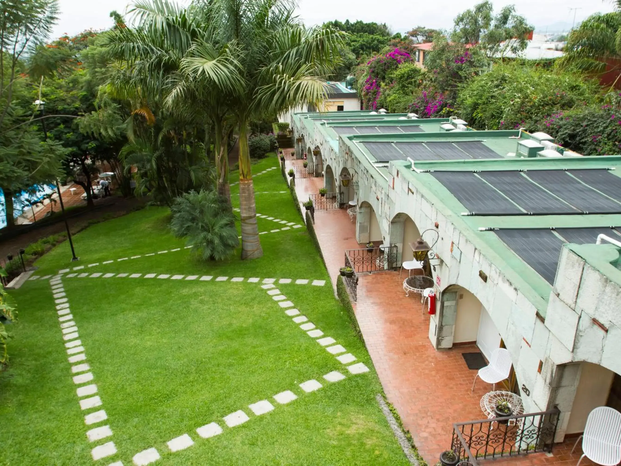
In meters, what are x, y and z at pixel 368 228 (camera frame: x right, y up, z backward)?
(2.62, 0.22, -21.70)

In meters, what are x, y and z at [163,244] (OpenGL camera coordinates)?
(-8.15, -0.66, -26.23)

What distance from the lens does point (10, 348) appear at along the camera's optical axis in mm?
15025

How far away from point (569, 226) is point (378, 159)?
9.56 meters

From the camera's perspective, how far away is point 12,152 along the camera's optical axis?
59.7 ft

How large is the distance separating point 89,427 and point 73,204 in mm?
37439

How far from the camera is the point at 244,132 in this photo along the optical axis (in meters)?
19.9

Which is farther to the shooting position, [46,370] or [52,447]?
[46,370]

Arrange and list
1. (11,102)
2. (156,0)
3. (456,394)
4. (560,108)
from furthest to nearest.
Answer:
(560,108) > (11,102) > (156,0) > (456,394)

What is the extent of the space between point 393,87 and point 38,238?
32903 millimetres

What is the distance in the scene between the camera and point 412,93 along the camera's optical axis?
42.2 meters

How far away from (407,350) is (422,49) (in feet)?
158

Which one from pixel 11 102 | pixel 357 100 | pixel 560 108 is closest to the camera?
pixel 11 102

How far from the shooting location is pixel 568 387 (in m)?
8.62

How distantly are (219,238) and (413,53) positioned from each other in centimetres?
4081

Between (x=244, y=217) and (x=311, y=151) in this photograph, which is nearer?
(x=244, y=217)

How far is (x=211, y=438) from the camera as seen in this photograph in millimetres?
10718

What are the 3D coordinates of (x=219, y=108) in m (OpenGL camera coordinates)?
(-3.74, 5.12, -19.50)

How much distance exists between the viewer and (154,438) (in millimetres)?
10832

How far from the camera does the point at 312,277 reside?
19697mm

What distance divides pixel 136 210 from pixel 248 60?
69.7 ft

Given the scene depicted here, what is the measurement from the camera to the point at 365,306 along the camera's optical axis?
15.7 meters

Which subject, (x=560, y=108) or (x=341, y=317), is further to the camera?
(x=560, y=108)
